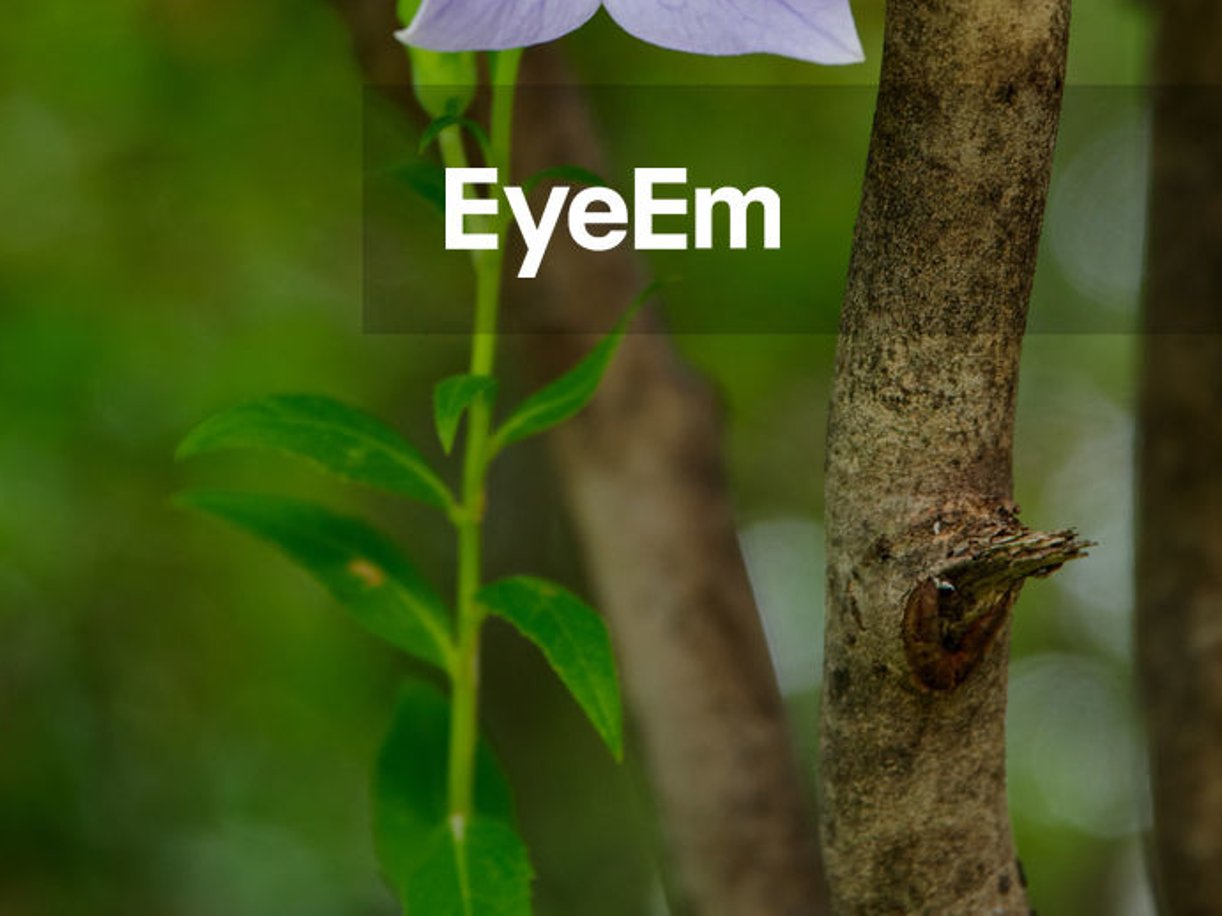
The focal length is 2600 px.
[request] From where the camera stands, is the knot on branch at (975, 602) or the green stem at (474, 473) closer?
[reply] the knot on branch
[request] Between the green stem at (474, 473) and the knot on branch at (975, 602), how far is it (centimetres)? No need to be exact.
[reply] 6 cm
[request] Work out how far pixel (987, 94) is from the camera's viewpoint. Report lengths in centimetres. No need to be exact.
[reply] 24 cm
